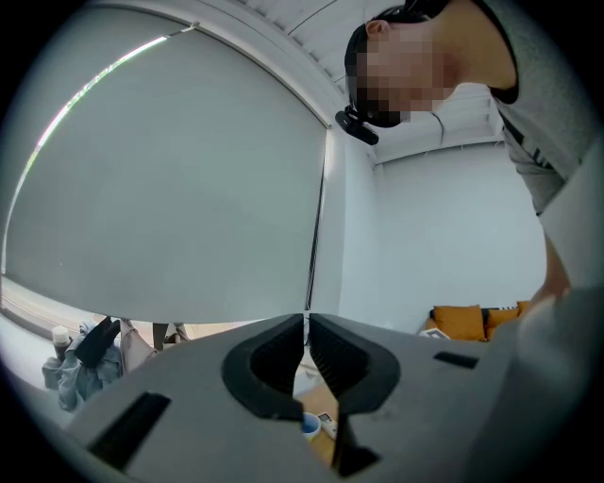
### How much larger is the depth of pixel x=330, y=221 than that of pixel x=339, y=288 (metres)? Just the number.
0.187

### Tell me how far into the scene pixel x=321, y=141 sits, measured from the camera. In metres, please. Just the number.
1.316

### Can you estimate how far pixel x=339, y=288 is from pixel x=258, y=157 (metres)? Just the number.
0.999

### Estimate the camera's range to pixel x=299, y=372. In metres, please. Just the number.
0.605

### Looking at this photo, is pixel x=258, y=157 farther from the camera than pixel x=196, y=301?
Yes.

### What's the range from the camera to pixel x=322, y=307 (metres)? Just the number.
0.965

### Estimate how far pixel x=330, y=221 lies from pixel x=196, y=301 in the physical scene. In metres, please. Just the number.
1.009

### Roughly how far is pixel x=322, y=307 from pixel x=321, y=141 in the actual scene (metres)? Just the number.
1.585

